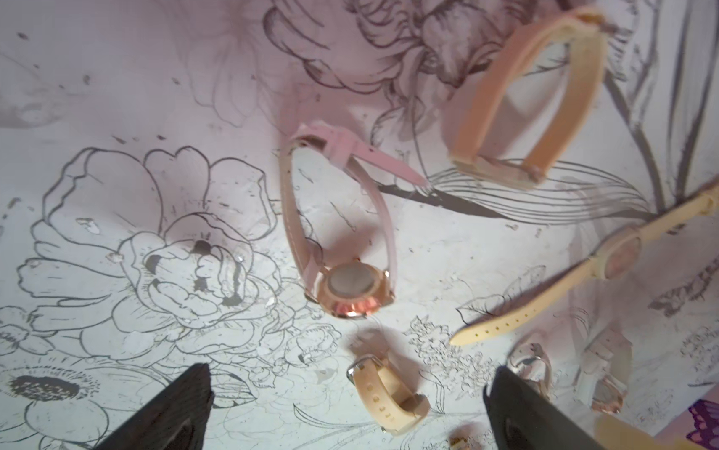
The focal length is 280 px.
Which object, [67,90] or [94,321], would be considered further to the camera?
[94,321]

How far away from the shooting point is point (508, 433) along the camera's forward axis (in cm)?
8.6

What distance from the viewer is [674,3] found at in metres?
0.134

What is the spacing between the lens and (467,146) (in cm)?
11.1

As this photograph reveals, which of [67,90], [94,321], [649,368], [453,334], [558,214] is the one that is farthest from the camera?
[649,368]

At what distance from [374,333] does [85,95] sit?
159 mm

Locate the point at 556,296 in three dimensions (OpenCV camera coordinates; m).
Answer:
(0.135, 0.046, 0.200)

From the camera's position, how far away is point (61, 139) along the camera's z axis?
8.5cm

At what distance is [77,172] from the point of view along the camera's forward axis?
3.53 inches

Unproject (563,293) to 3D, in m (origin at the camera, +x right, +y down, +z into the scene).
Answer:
(0.141, 0.044, 0.202)

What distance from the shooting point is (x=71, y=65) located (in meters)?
0.078

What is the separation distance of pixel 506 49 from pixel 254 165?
10.3 centimetres

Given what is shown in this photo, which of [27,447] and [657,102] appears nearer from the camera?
[27,447]

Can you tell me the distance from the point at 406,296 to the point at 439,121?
0.090 meters

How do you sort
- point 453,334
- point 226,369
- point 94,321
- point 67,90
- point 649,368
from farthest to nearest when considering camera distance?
1. point 649,368
2. point 453,334
3. point 226,369
4. point 94,321
5. point 67,90

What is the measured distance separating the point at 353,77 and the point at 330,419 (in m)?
0.197

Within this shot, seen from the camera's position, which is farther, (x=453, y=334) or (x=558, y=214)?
(x=453, y=334)

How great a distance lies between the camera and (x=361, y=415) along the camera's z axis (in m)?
0.202

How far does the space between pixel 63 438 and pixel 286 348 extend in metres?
0.112

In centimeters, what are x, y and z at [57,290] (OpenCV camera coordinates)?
(-11.4, 2.3, 10.3)

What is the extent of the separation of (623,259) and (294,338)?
0.226m

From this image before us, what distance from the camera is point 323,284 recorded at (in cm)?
12.3

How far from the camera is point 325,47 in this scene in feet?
0.317
